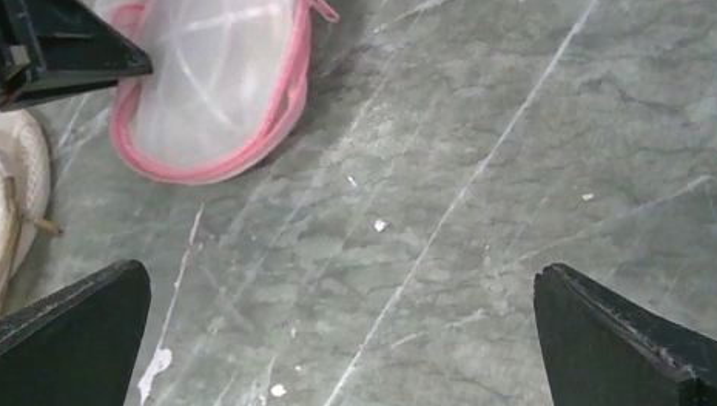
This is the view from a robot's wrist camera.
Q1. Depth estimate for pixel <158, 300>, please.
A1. 38.2 cm or so.

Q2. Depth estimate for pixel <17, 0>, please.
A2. 32.5 cm or so.

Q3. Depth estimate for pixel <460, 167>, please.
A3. 31.5 cm or so.

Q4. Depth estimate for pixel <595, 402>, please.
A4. 11.0 cm or so.

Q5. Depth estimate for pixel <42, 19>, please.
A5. 34.9 cm or so.

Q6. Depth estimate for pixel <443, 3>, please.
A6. 34.6 cm or so.

